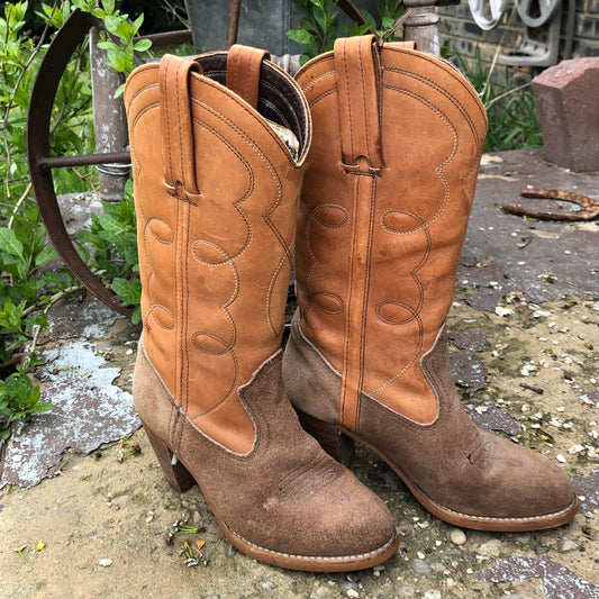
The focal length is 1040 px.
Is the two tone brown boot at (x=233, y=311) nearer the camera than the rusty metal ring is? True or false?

true

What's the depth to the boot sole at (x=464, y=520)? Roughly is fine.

approximately 79 cm

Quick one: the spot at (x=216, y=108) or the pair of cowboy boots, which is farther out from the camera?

the pair of cowboy boots

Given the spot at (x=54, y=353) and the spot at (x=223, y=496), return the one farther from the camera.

the spot at (x=54, y=353)

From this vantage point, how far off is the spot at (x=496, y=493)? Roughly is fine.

approximately 78 cm

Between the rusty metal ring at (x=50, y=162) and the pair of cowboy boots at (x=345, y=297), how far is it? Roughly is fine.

approximately 39 cm

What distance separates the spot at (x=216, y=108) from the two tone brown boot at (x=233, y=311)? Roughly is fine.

approximately 14 cm

